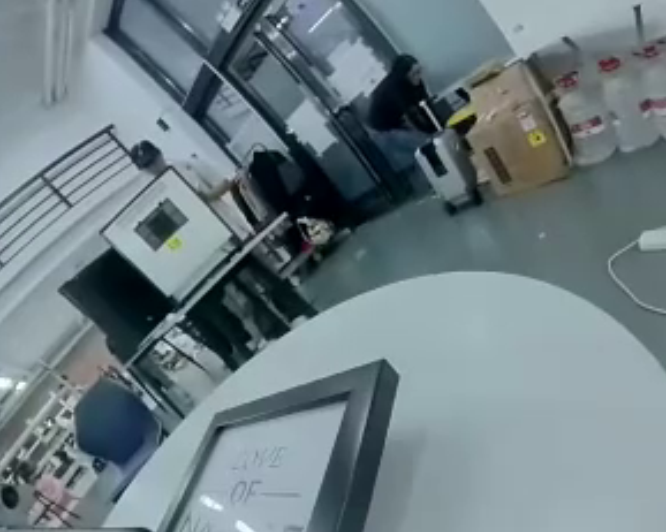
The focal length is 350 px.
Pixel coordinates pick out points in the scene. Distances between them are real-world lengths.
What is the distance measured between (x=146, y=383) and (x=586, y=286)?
13.125ft

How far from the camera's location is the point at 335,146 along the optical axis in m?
4.151

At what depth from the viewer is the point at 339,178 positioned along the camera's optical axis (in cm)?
438.6

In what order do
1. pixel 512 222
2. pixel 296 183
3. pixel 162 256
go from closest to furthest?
pixel 162 256 → pixel 512 222 → pixel 296 183

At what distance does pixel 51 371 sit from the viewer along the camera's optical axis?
3.898 metres

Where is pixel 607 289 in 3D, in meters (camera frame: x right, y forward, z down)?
(0.950, 1.099, 0.010)

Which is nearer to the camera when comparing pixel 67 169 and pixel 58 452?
pixel 58 452

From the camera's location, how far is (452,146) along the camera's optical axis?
8.354 ft

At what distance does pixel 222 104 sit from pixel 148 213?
365.7 centimetres

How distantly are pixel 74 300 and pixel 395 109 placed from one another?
2990 millimetres

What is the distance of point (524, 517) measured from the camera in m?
0.115

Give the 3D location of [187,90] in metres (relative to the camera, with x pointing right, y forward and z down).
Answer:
(-1.844, 4.647, -2.459)

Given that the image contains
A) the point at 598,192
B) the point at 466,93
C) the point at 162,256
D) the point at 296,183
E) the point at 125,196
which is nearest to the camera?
the point at 162,256

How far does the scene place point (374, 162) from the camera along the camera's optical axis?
4.040 m

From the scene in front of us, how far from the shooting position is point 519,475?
134mm

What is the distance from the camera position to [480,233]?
84.16 inches

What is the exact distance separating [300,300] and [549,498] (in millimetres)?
1589

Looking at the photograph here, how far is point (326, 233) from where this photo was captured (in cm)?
428.5

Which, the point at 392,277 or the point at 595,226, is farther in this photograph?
the point at 392,277

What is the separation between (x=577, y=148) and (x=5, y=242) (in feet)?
20.498

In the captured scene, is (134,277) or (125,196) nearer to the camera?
(134,277)

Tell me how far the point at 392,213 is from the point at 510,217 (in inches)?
80.77

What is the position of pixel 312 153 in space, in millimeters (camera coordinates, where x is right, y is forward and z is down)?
(-231, 4354, -1345)
